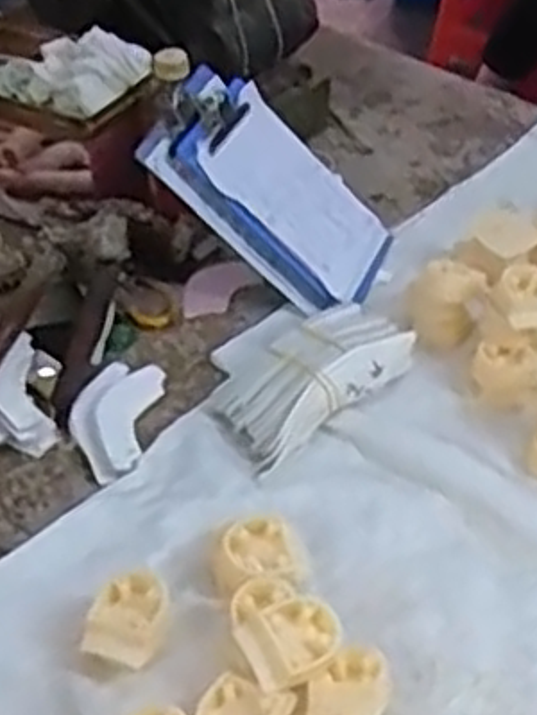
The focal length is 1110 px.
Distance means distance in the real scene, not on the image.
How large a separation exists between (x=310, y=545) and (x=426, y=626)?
10.1cm

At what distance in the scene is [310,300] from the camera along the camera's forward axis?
3.305 ft

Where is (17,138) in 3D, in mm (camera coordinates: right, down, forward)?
(-238, -208, 1059)

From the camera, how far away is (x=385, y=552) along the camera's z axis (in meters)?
0.814

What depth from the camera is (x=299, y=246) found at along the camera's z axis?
103.3 cm

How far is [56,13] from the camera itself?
1205 millimetres

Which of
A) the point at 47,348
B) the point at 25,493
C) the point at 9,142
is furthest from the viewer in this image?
the point at 9,142

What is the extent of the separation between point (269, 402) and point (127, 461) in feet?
0.396

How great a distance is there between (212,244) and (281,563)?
1.371ft

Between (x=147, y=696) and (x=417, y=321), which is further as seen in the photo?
(x=417, y=321)

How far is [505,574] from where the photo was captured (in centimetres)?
80.6

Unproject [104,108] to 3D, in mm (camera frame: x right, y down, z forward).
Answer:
(-153, -234, 1043)

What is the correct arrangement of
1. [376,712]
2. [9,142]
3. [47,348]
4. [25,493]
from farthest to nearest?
[9,142] → [47,348] → [25,493] → [376,712]

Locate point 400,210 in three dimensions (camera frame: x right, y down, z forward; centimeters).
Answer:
(14.2, -15.9, 118.9)

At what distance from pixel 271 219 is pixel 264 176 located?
0.145 ft

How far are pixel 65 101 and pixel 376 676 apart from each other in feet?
2.071

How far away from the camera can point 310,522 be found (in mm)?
830

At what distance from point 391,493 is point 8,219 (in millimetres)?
499

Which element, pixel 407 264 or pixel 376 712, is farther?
pixel 407 264

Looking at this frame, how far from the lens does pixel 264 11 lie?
1195mm

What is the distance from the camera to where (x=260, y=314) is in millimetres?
1031

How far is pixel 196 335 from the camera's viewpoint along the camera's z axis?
101.0cm
